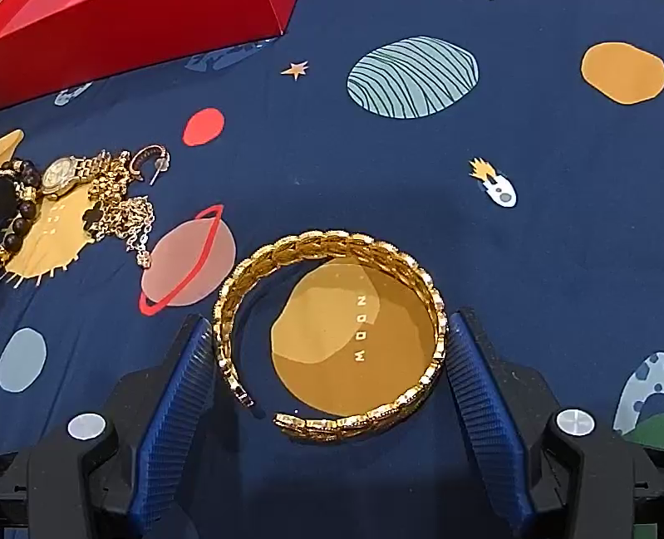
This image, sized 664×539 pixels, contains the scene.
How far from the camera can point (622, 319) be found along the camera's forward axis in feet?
0.375

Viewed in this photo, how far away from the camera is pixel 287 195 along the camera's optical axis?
167mm

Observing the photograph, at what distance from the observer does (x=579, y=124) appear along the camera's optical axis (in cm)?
14.9

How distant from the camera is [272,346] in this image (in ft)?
0.459

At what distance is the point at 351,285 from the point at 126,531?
91 mm

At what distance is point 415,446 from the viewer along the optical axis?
0.377 ft

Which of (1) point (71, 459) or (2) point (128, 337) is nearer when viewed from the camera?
(1) point (71, 459)

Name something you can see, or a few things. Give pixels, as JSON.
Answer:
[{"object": "gold bangle", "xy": [332, 337]}]

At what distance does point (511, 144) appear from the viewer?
0.500 feet

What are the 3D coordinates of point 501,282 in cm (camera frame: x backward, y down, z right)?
(-13.0, 0.4, 4.4)

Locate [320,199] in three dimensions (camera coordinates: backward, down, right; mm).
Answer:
(-162, -22, -4)

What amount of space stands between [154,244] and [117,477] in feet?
0.369

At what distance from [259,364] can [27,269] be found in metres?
0.118

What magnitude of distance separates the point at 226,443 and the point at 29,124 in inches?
9.11

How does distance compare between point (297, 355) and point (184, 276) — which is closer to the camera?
point (297, 355)

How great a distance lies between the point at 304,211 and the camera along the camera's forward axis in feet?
0.531

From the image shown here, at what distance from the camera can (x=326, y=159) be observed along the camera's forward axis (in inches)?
6.74

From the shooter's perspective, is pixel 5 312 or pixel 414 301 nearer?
pixel 414 301
